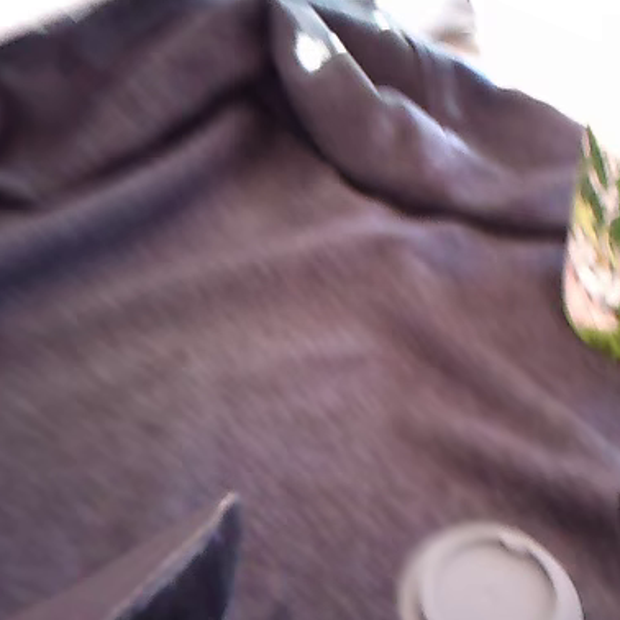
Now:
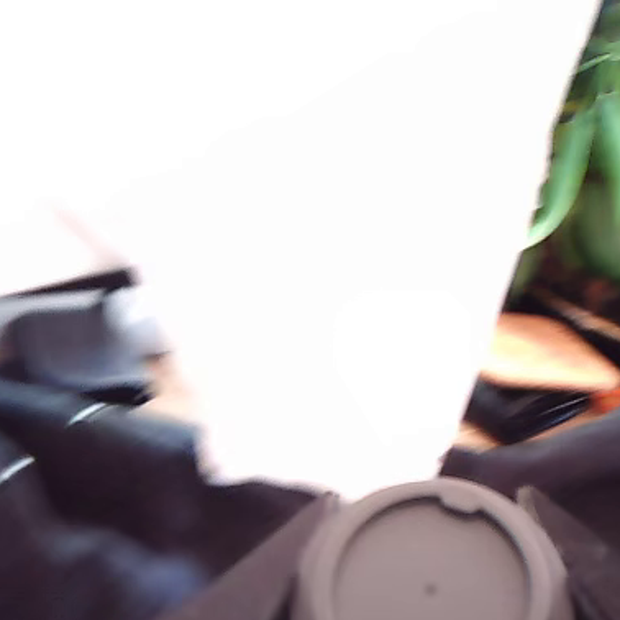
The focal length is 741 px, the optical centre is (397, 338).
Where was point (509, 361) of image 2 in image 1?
out of view
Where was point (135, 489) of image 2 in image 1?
[423, 80]
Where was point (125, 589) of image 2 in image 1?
[421, 132]
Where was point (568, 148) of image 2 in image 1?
out of view
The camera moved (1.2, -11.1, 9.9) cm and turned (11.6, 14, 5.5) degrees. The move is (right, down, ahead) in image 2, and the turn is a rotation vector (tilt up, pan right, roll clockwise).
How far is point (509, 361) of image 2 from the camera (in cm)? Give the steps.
In image 1: out of view, so can't triangulate
Depth by eye ≈ 42.2 cm
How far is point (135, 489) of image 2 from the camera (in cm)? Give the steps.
In image 1: (423, 80)
Lens distortion: small
With the camera's turn undone = (423, 80) rotated by (-11.6, -14, -5.5) degrees = (225, 243)
Shift in y = 243 − 489 = -246 px
Pixels from centre = 243 − 338 = -95 px
Depth = (focal length × move down − pixels from centre × move ahead) / shift = (741 × (-11.1) − (-95) × 9.9) / (-246) = (-8225.1 − (-940.5)) / (-246) = -7284.6 / (-246) = 29.6 cm
